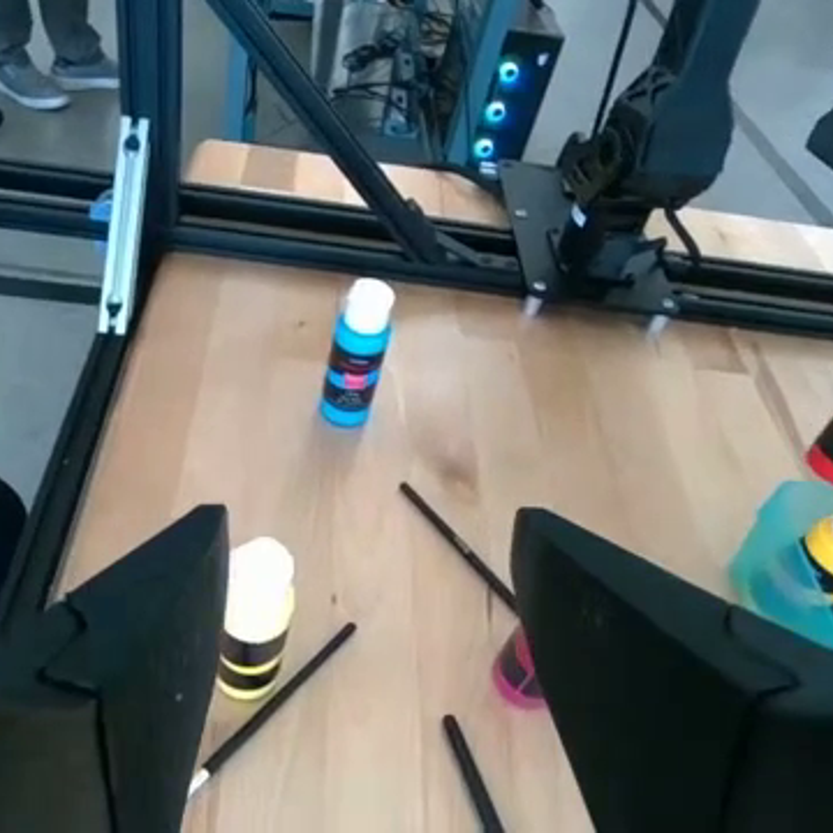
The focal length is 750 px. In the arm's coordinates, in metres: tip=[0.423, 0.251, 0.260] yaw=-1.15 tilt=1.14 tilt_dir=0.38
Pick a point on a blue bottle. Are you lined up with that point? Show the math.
Blue bottle: pixel (362, 334)
Where the gripper would land if it went straight down: below the picture
Offset right in the picture ≈ 0.039 m
Offset up in the picture ≈ 0.281 m
Picture right, in the arm's axes = (cos(yaw), sin(yaw)) = (cos(-1.15), sin(-1.15)) = (0.408, -0.913)
Picture up, in the arm's axes = (-sin(yaw), cos(yaw)) = (0.913, 0.408)
Move = offset right * picture right + offset up * picture up = 0.039 * (0.408, -0.913) + 0.281 * (0.913, 0.408) = (0.272, 0.079) m
Goal = tip + move = (0.423, 0.251) + (0.272, 0.079) = (0.695, 0.330) m
Length of the move = sqrt(0.272^2 + 0.079^2) = 0.283 m
Lined up (within 0.02 m)? 0.283 >= 0.02, so no
